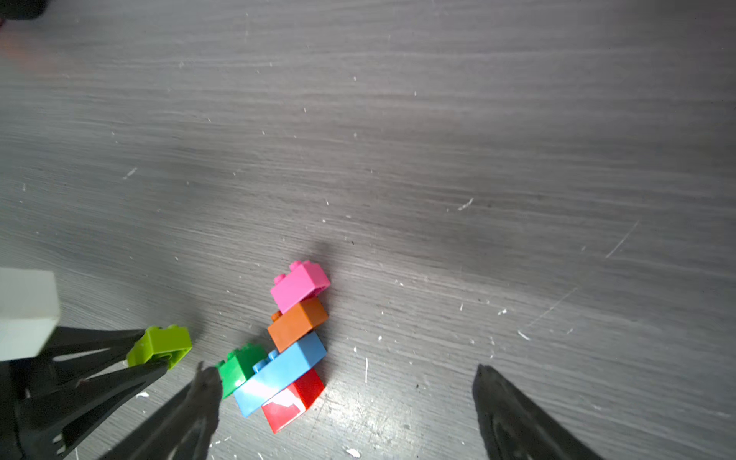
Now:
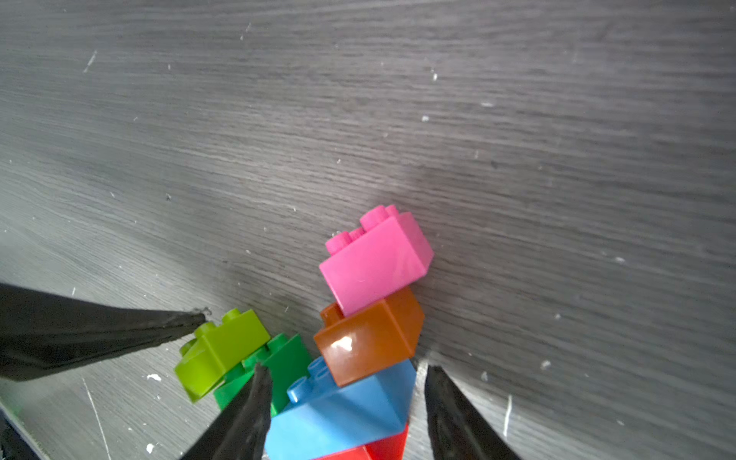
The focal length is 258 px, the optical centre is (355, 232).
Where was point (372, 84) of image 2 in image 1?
[300, 203]
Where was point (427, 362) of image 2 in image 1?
[327, 347]
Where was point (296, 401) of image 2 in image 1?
[256, 371]
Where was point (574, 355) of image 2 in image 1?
[389, 331]
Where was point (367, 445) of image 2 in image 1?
[292, 384]
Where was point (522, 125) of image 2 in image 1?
[362, 226]
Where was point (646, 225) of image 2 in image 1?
[407, 268]
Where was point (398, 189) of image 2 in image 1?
[312, 254]
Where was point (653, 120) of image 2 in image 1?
[404, 227]
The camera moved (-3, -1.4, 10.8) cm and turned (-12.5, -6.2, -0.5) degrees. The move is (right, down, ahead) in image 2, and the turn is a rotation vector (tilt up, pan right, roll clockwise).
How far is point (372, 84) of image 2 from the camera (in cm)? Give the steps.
In image 1: (300, 203)
Lens distortion: small, but non-square pixels can throw off triangulation
Depth ≈ 10.7 cm
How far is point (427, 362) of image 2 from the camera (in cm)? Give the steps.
In image 1: (327, 347)
Lens distortion: small, but non-square pixels can throw off triangulation
Depth ≈ 11.0 cm
